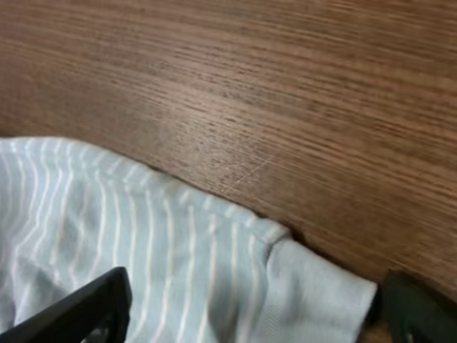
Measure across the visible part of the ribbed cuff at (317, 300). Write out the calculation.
Physical size ≈ 3.4 cm
Endpoints: (267, 289), (367, 311)
Size in the image = sqrt((367 - 267)^2 + (311 - 289)^2) = 102 px
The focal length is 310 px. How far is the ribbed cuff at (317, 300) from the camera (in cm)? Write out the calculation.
Depth = focal length * physical size / size in the image = 310 * 3.4 / 102 = 10.3 cm
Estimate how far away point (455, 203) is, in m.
0.093
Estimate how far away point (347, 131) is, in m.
0.106
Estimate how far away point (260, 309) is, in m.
0.111
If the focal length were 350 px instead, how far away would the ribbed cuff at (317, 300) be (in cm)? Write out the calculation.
Depth = focal length * physical size / size in the image = 350 * 3.4 / 102 = 11.7 cm
